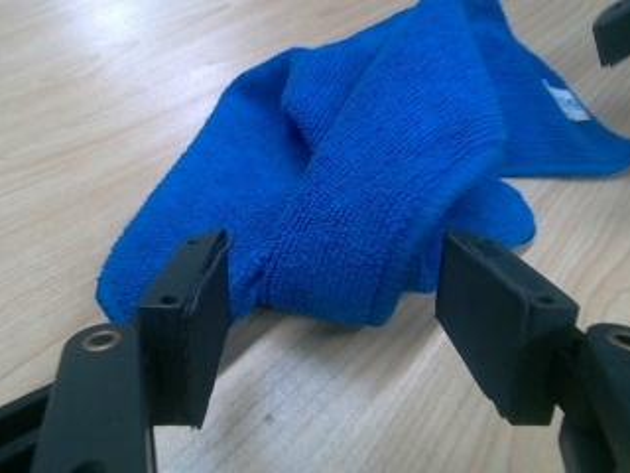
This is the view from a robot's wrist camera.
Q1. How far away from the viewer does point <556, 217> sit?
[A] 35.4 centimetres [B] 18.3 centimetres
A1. B

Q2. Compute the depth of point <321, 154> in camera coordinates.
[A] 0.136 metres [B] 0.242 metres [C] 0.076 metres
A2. A

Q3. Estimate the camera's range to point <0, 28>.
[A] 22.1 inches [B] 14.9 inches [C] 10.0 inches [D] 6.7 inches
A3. C

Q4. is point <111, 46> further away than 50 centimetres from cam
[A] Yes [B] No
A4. B

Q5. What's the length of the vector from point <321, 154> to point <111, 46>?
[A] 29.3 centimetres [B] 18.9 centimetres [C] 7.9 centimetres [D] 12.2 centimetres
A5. B

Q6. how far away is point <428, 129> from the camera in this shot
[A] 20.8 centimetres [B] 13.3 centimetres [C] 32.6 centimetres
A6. B

